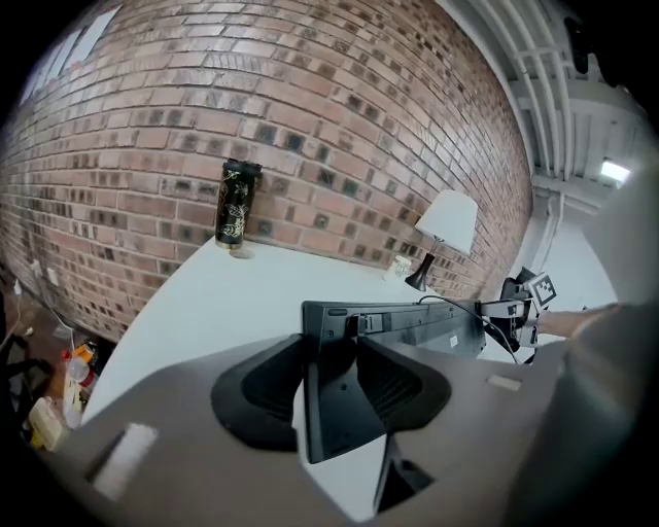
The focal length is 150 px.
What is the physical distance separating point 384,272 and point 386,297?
0.217 m

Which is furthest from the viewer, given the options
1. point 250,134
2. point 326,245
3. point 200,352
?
point 326,245

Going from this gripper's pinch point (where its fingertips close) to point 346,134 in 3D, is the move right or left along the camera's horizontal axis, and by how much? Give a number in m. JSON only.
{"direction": "right", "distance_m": 0.043}

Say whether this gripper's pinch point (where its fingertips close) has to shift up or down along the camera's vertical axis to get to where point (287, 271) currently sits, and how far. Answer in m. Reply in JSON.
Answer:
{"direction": "up", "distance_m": 0.032}

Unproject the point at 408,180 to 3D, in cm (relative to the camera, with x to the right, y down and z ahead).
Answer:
(28.3, -28.8, 48.0)

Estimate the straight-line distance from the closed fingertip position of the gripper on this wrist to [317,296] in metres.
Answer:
0.177

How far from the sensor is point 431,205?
469mm

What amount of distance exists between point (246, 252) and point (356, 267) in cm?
34.2

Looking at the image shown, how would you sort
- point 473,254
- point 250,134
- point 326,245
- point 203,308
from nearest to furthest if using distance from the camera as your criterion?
point 203,308 < point 250,134 < point 326,245 < point 473,254

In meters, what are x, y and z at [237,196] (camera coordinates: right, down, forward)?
(-0.187, -0.135, 0.279)

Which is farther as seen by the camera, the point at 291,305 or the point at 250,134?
the point at 250,134

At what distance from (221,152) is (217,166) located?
0.116ft

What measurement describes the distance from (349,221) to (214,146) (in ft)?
1.419

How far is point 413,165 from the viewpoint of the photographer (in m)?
0.460

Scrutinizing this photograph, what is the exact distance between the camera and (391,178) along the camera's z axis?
46.0 centimetres

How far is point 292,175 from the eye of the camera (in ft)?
1.230

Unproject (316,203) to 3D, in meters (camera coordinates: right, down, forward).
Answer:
(-0.034, -0.167, 0.427)

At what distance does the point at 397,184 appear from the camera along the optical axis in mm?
476

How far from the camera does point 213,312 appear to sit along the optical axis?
16.6cm

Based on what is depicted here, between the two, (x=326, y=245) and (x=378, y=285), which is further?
(x=326, y=245)

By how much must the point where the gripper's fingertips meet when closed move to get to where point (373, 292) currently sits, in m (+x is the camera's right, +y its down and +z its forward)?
(0.105, 0.026, 0.271)

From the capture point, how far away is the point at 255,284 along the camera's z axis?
25.2 cm

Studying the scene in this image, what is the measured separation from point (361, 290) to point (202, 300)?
1.047 feet

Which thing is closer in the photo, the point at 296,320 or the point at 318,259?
the point at 296,320

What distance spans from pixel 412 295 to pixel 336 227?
0.324 metres

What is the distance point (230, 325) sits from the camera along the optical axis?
160 mm

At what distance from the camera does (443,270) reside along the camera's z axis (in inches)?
30.48
